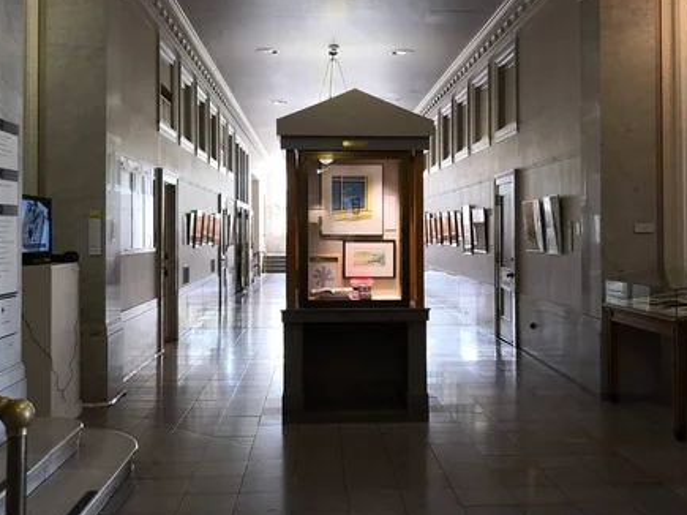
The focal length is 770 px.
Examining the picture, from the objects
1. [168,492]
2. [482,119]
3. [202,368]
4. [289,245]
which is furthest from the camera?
[482,119]

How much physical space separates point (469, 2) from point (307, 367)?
5079mm

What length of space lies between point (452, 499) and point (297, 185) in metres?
2.88

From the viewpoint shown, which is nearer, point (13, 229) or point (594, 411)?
point (13, 229)

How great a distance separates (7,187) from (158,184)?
14.8 ft

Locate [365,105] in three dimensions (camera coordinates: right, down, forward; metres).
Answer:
(0.18, -1.21, 6.07)

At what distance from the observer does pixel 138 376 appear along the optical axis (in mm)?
8081

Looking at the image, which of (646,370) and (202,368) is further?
(202,368)

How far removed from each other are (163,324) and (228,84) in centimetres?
606

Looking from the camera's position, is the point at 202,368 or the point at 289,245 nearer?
the point at 289,245

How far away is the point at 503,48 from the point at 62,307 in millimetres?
6946

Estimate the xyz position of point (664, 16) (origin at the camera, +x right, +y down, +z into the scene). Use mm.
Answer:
(2946, -2212, 6901)

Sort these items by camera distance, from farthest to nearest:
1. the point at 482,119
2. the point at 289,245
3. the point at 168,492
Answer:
the point at 482,119
the point at 289,245
the point at 168,492

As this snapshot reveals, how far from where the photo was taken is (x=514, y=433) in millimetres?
5794

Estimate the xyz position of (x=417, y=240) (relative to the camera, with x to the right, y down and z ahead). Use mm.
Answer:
(604, -136, 6234)

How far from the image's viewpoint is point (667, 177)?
22.9ft

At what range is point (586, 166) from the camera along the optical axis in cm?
719

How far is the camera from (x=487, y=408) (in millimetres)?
6615

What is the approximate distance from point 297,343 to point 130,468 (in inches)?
69.8

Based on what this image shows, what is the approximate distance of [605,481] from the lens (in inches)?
184

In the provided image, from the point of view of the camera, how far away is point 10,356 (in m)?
4.79

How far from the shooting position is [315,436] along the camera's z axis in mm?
5712

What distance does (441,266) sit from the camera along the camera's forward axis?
607 inches
